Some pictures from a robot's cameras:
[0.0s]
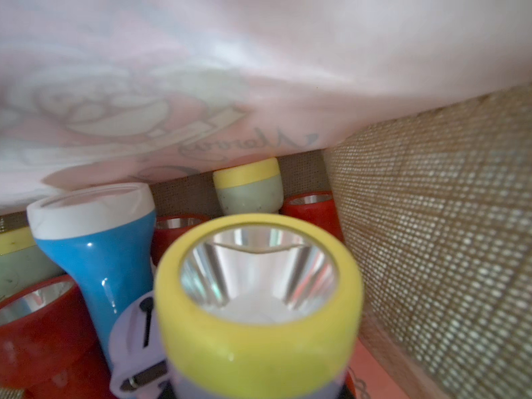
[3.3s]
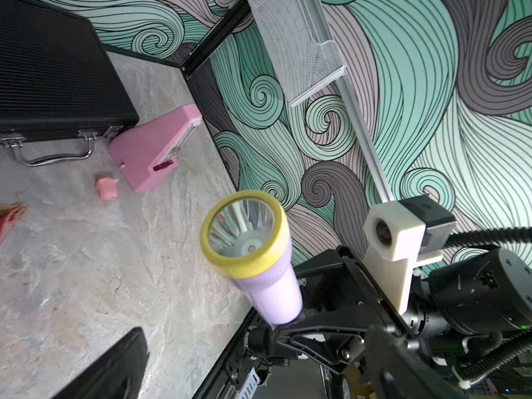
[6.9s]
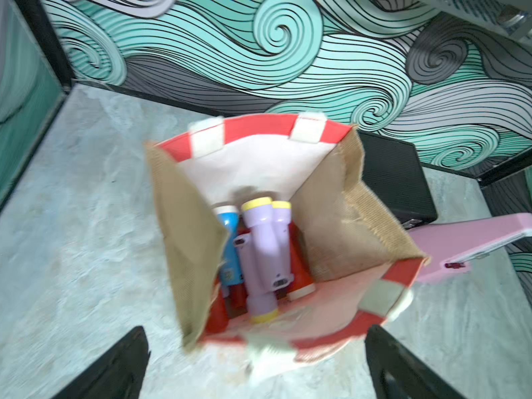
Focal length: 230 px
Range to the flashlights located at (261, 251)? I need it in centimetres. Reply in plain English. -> The depth is 33.1 centimetres.
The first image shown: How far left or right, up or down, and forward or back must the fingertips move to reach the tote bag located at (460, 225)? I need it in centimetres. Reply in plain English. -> Travel 5.9 centimetres to the right, 5.4 centimetres up and 0.7 centimetres back.
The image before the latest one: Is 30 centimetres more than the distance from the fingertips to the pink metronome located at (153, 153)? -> No
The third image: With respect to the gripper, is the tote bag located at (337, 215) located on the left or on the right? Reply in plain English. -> I'd say right.
